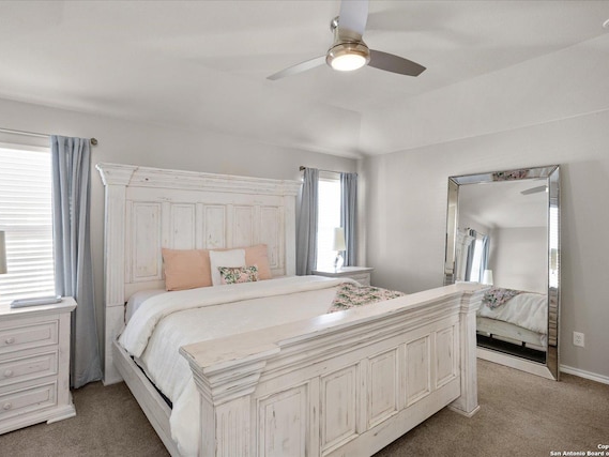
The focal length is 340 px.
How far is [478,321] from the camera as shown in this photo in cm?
359

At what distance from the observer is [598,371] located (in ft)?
9.81

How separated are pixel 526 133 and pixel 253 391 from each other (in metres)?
3.62

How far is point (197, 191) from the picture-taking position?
11.3ft

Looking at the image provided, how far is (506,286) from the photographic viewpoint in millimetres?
3403

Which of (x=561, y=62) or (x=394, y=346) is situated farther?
(x=561, y=62)

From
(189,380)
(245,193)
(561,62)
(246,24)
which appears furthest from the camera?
(245,193)

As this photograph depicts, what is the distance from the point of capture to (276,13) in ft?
7.07

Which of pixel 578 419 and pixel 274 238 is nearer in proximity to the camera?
pixel 578 419

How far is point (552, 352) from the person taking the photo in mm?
3046

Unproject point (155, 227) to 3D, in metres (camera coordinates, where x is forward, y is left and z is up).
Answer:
(3.17, 1.41, 0.01)

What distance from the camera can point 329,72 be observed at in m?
3.04

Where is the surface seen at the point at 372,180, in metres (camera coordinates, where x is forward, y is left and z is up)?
(4.88, -0.99, 0.70)

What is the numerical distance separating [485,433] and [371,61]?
95.4 inches

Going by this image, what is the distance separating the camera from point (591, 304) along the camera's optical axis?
303cm

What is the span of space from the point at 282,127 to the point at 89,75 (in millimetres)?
1933

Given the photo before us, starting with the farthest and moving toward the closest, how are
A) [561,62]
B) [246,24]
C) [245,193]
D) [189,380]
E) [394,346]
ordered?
[245,193], [561,62], [246,24], [394,346], [189,380]

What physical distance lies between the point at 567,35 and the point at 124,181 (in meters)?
3.64

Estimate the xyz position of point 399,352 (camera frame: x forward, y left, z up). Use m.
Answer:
(1.91, -0.54, -0.70)

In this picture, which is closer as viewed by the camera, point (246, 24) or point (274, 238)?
point (246, 24)

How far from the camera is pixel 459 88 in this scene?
10.8 ft

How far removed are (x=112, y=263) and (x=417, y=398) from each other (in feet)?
8.47

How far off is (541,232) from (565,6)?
1.91 metres
